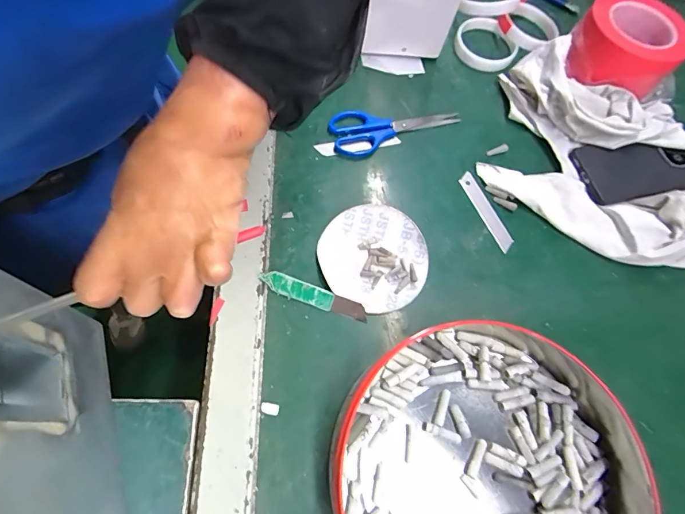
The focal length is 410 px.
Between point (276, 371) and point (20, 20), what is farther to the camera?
point (276, 371)

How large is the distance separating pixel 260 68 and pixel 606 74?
52.4cm

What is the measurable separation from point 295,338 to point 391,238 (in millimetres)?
150

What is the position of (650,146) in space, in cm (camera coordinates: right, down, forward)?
(37.4, -13.4, 52.0)

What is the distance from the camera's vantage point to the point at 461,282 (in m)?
0.447

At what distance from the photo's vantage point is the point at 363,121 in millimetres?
516

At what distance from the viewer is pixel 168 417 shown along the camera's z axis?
14.34 inches

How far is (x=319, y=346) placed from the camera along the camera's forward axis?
404mm

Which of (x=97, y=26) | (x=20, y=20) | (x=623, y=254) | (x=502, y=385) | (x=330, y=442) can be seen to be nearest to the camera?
(x=20, y=20)

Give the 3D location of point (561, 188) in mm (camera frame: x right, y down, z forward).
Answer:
(257, -80, 498)

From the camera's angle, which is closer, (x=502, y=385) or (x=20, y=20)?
(x=20, y=20)

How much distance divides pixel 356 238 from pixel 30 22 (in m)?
0.326

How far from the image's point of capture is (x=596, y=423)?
39.1 centimetres

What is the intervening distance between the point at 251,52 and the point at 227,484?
0.331 metres

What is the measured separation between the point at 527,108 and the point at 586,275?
22.8cm

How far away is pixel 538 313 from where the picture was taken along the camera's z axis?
43.9 centimetres

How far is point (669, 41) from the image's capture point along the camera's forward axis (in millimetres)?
535

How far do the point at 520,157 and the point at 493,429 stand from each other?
32.0cm

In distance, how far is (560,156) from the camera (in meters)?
0.518

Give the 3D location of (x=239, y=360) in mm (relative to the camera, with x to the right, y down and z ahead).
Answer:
(-97, 97, 380)

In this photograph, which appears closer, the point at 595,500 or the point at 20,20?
the point at 20,20

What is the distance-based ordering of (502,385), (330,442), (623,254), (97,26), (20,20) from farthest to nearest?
(623,254), (502,385), (330,442), (97,26), (20,20)

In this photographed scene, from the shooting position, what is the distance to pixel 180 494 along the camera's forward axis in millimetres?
342
